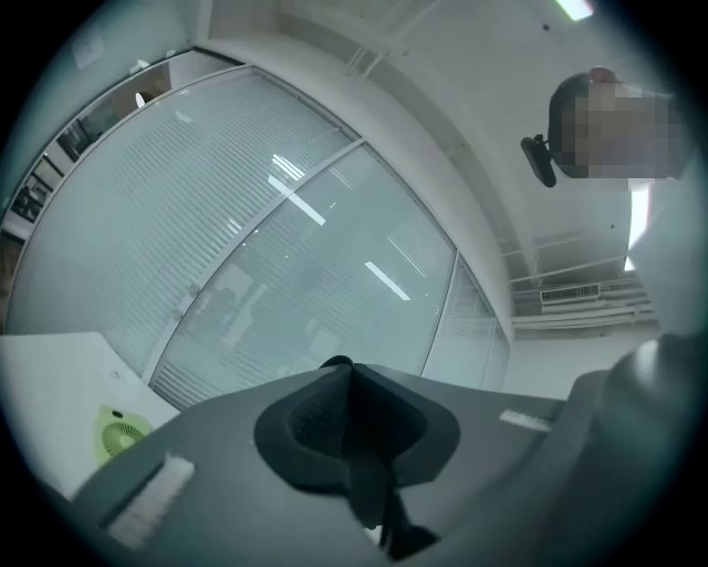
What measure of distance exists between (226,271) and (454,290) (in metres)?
1.310

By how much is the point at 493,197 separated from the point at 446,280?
1632 mm

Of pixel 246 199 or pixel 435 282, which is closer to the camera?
pixel 246 199

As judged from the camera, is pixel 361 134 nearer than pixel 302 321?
No

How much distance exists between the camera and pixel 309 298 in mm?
583

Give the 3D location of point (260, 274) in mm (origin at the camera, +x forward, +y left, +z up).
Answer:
(511, 312, 25)

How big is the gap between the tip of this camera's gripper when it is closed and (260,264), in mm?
531

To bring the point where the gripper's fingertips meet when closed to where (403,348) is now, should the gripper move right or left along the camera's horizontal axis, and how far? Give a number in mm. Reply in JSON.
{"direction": "right", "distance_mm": 233}

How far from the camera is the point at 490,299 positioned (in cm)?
150.7

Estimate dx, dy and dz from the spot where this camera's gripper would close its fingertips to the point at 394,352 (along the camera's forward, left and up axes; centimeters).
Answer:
(63.0, -18.1, -28.3)

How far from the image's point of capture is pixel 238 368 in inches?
16.88

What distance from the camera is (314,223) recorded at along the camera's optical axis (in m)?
0.635

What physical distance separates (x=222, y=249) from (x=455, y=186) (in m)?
1.983

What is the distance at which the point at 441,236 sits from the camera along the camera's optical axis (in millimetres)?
1116

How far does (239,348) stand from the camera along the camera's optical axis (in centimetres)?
44.3

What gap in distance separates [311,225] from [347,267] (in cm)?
22.4

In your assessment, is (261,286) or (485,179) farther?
(485,179)

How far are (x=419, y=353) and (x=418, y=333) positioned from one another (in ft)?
0.366

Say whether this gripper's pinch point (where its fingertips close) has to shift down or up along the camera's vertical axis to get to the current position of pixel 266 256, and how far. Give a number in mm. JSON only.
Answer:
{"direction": "up", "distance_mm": 140}

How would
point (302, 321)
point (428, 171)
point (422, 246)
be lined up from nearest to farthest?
1. point (302, 321)
2. point (422, 246)
3. point (428, 171)

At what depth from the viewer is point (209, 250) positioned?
43.4cm

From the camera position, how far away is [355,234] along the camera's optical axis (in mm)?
725

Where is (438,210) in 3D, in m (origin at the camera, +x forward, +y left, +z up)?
(1.147, -0.648, 0.545)

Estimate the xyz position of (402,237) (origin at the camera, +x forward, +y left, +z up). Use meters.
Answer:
(0.882, -0.263, 0.243)

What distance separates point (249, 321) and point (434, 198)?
4.603 feet

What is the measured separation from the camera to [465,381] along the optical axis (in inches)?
42.58

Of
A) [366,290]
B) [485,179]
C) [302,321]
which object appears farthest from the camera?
[485,179]
